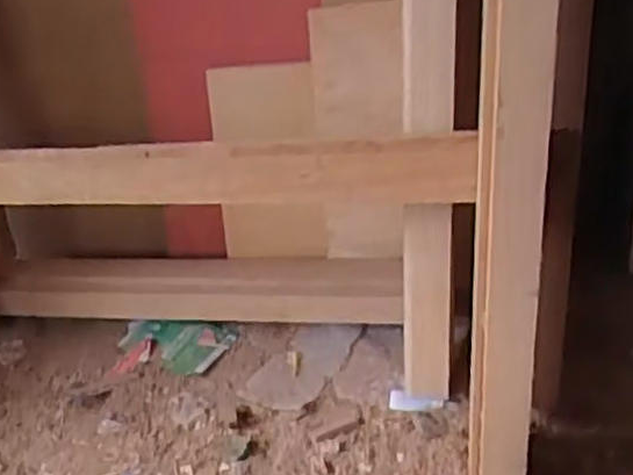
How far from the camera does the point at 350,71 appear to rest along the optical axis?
1091 mm

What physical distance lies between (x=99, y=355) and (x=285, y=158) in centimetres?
46.3

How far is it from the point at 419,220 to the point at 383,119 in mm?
268

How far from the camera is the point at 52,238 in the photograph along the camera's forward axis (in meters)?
1.214

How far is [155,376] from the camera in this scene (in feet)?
3.456

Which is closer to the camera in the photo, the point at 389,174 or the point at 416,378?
the point at 389,174

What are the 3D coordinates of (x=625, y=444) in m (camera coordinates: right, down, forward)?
(0.346, 0.235, 0.926)

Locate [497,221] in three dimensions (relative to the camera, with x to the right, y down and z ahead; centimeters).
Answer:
(16.0, -1.4, 73.0)

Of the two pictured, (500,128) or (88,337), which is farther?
(88,337)

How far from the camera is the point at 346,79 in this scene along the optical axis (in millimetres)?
1095

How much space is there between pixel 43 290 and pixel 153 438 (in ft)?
1.037

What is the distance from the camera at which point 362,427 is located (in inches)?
37.45

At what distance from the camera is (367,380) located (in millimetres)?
1031

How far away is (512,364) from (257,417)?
0.342 meters

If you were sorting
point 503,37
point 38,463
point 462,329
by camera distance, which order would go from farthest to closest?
1. point 462,329
2. point 38,463
3. point 503,37

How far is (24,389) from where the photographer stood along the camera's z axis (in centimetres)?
104.2

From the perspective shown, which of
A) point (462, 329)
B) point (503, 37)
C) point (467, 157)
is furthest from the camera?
point (462, 329)

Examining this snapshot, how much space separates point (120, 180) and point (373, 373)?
1.384 feet

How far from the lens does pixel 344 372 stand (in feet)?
3.419

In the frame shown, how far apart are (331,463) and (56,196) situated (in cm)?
44.0

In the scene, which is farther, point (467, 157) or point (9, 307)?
point (9, 307)

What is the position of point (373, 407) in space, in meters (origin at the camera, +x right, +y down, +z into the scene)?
(0.070, 0.213, 0.990)

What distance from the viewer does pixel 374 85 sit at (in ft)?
3.626
